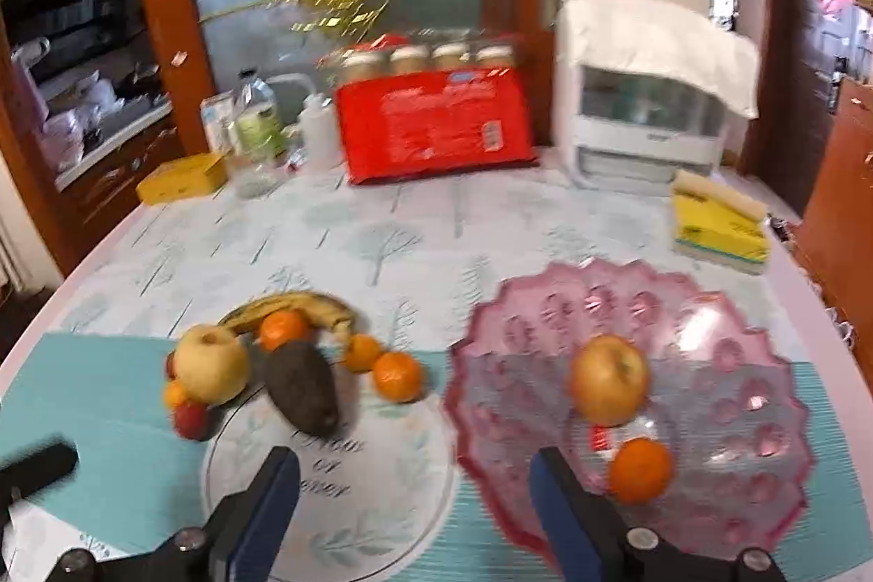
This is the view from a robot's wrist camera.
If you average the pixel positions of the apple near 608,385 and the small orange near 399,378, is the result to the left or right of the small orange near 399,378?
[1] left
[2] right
[2]
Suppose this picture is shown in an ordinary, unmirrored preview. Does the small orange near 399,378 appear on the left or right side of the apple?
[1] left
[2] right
[1]
